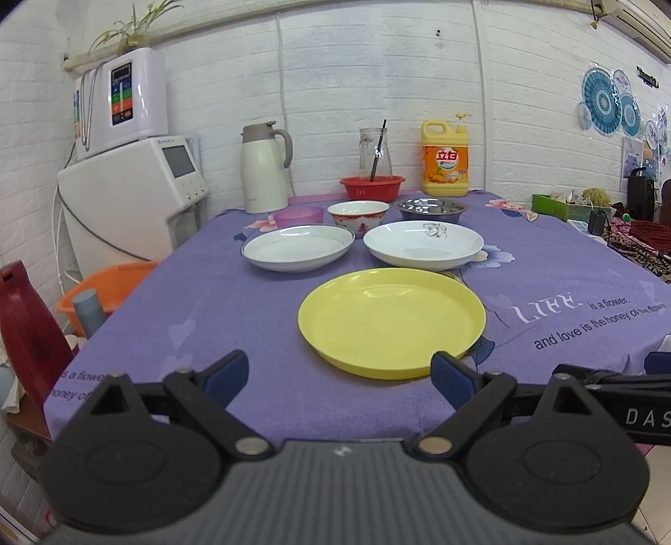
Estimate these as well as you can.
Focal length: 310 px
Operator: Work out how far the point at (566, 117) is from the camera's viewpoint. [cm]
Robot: The point at (566, 117) sits about 88.6 centimeters away.
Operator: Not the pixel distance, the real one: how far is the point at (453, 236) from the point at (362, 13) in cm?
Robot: Around 81.9 centimeters, point to point.
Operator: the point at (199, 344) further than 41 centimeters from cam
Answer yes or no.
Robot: no
